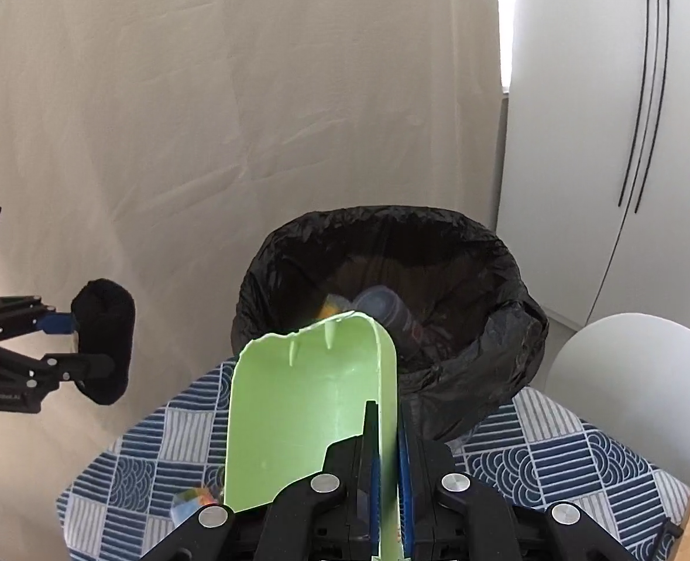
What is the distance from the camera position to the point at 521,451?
1.044ft

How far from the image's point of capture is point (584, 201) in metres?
1.03

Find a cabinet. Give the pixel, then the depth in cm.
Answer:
(644, 110), 70.9 cm

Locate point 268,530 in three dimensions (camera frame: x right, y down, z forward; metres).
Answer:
(-0.017, 0.049, 0.058)

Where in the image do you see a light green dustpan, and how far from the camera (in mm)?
(305, 409), 144 mm

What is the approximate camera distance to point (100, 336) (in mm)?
201

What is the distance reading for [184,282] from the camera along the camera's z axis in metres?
0.60

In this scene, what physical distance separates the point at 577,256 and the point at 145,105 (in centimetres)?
137.5

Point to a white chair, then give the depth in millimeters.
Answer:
(655, 397), 341 millimeters

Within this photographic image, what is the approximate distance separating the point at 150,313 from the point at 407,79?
2.417 feet

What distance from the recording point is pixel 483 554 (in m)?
0.05

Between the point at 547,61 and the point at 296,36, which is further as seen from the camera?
the point at 547,61

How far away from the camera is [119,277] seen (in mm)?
505

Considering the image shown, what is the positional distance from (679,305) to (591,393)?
0.93m

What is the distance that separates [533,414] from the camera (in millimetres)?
350

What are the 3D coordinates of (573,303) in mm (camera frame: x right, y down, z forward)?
(924, 72, 1251)

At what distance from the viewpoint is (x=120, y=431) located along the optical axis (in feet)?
1.88

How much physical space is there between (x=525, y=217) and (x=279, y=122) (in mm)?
1050

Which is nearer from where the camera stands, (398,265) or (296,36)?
(398,265)

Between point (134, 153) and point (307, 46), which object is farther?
point (307, 46)
